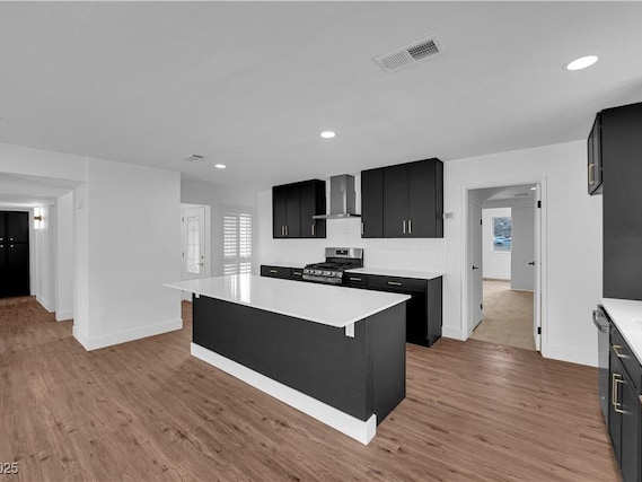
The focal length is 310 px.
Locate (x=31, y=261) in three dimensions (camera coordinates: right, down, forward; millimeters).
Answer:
(-7045, 489, 7335)

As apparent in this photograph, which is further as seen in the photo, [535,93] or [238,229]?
[238,229]

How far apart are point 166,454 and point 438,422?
6.34ft

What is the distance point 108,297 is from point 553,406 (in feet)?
16.2

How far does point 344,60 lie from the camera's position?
179 cm

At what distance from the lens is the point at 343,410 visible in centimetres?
223

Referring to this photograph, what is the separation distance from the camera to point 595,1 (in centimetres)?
136

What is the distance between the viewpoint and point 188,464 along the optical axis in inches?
75.0

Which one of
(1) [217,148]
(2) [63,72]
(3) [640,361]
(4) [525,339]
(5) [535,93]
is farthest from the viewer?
(4) [525,339]

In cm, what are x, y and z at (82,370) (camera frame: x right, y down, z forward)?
(-254, 138, 323)

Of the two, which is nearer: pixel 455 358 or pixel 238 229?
pixel 455 358

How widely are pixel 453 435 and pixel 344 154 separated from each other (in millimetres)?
3004

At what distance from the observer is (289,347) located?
261 centimetres

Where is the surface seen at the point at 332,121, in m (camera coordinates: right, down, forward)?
(0.10, -1.07, 2.73)

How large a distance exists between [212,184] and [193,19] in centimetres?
479

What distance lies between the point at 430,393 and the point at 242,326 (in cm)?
186

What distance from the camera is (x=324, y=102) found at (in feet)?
7.66

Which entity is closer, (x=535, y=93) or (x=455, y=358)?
(x=535, y=93)

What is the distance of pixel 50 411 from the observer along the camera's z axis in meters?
2.47

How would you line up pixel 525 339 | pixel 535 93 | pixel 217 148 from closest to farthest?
1. pixel 535 93
2. pixel 217 148
3. pixel 525 339

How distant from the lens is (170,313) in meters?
4.62

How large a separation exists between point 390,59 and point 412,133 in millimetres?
1399

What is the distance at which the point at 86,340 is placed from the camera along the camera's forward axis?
3.85 meters
